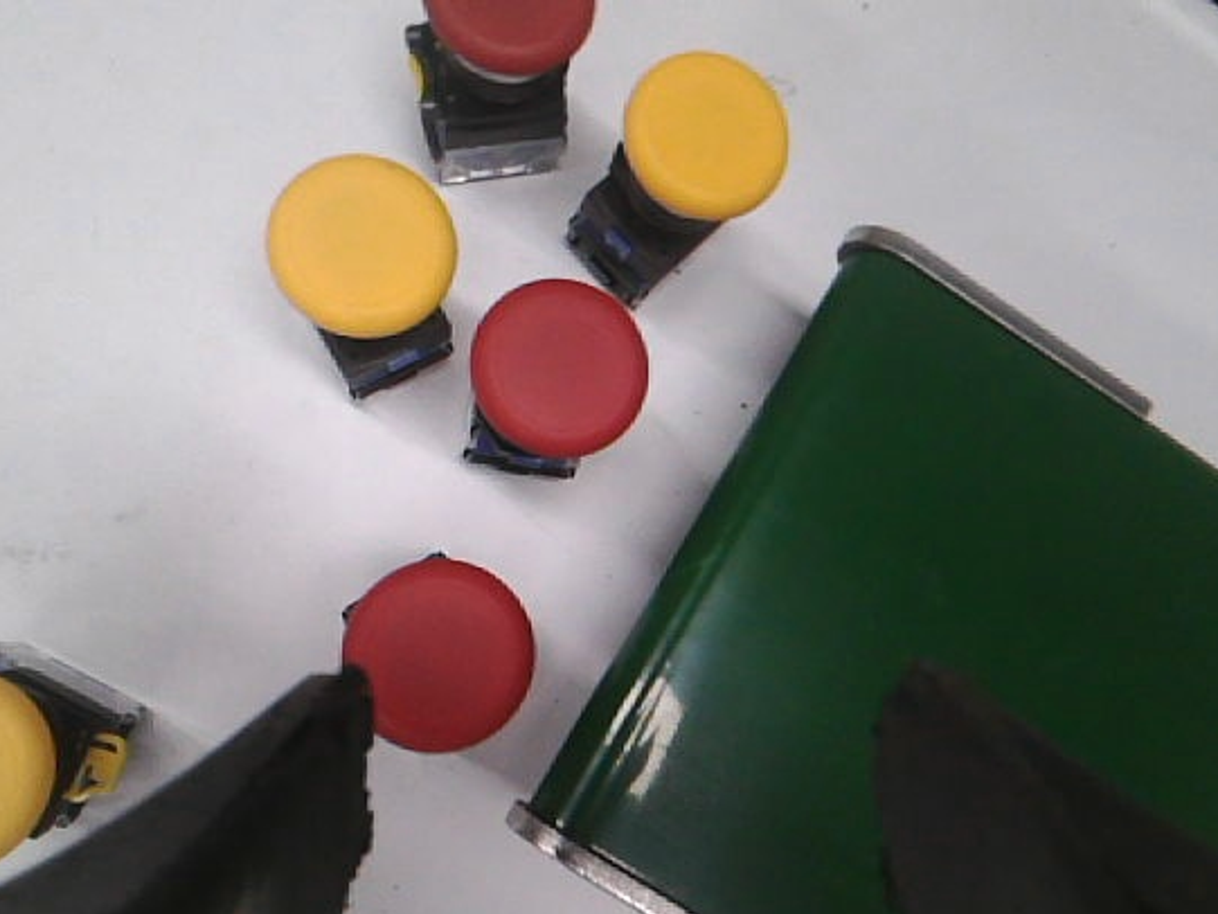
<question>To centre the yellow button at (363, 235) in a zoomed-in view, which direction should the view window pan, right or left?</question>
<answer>left</answer>
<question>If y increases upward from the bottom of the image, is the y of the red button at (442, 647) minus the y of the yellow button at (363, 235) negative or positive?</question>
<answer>negative</answer>
